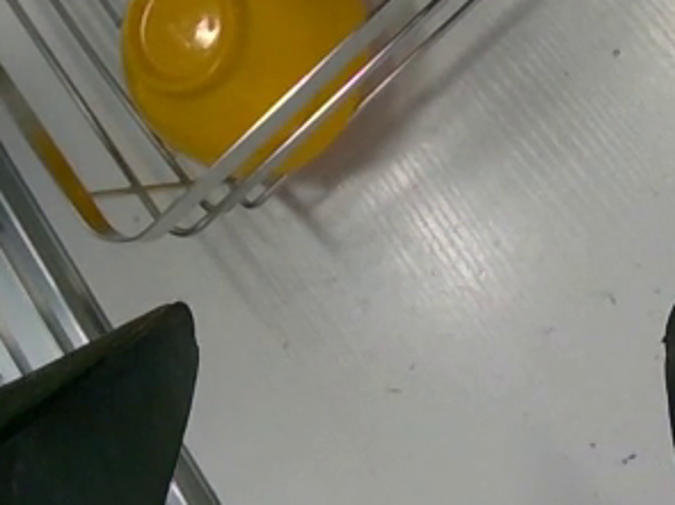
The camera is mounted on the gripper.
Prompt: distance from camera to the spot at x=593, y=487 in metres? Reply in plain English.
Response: The camera is 0.373 meters from the spot at x=593, y=487.

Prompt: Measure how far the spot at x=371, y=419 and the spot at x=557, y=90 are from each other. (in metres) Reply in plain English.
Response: About 0.170 meters, straight-line.

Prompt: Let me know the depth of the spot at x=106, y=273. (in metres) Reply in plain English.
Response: Maybe 0.481 meters.

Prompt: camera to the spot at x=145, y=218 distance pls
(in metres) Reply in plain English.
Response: Maybe 0.471 meters.

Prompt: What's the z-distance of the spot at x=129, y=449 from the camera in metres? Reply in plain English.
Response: Looks like 0.126 meters.

